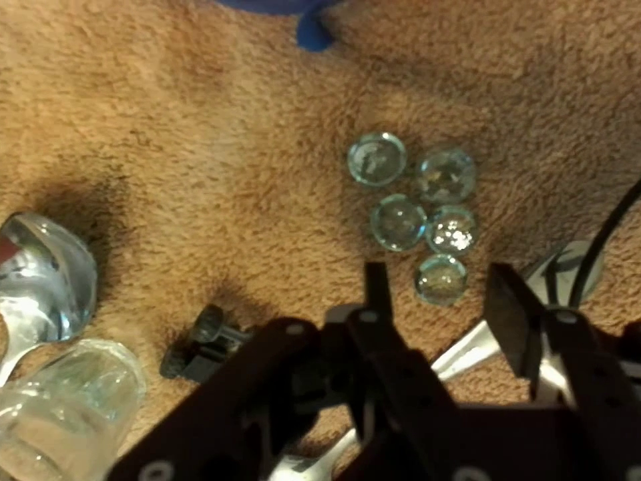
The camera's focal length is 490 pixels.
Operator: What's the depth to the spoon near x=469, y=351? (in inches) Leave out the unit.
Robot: 7.1
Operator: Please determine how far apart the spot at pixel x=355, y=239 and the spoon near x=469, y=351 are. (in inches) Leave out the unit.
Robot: 2.4
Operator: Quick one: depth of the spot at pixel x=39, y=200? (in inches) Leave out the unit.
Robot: 7.0
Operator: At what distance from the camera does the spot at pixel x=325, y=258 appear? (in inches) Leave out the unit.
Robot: 6.9
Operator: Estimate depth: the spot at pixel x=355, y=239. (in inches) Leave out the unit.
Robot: 6.8
